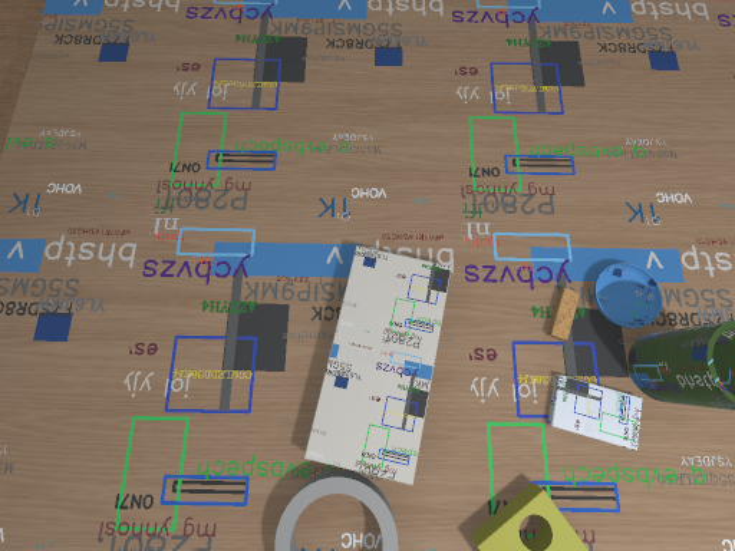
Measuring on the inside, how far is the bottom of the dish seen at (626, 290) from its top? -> About 0.010 m
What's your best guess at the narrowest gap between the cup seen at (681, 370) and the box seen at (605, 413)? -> About 0.008 m
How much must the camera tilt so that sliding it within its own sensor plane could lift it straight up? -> About 75 deg
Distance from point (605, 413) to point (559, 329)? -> About 0.085 m
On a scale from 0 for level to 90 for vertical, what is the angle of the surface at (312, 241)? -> About 0 deg
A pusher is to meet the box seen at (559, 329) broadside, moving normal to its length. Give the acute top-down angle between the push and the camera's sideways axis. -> About 22 deg
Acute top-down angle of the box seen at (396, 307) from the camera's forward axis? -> About 12 deg
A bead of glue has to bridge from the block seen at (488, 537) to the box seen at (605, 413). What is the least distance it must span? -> About 0.052 m
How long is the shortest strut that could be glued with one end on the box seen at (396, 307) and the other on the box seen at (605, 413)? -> About 0.117 m
